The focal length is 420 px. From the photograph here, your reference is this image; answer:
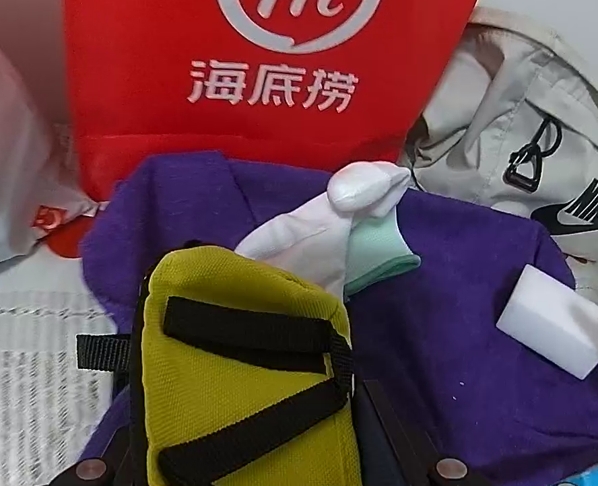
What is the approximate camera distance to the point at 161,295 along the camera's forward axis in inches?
4.15

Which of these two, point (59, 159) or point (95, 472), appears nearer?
point (95, 472)

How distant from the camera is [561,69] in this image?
9.54 inches

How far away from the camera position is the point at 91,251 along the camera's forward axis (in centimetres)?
17.5

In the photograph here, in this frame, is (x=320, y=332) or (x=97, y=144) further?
(x=97, y=144)

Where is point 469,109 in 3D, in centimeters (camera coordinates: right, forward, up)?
(13.0, 28.5, 10.4)

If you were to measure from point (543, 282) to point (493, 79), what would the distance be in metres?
0.149

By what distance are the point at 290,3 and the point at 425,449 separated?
196 mm

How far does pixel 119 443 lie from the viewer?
79 millimetres

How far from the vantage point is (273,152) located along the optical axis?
25.9 centimetres

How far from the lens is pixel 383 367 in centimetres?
22.3

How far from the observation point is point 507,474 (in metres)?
0.189

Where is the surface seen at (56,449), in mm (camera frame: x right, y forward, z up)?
(-112, 149, -94)

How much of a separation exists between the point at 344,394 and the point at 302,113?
0.178 m

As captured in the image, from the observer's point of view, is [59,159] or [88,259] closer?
[88,259]

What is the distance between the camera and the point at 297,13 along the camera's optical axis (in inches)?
7.36

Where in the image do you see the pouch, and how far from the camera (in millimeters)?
(249, 443), 86 millimeters

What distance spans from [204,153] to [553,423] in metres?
0.288
